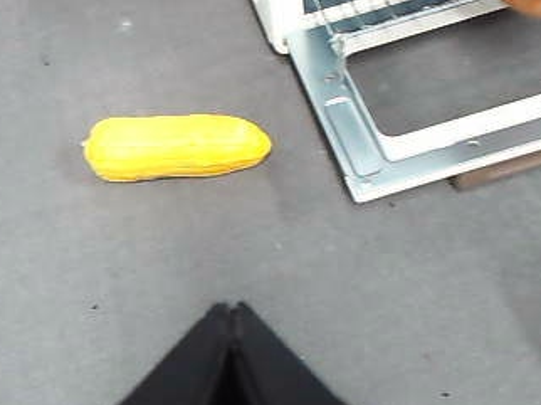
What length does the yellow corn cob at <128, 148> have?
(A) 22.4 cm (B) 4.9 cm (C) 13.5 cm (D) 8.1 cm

(C) 13.5 cm

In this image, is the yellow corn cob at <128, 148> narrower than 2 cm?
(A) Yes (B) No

(B) No

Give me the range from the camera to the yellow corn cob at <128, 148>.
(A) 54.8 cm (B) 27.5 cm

(A) 54.8 cm

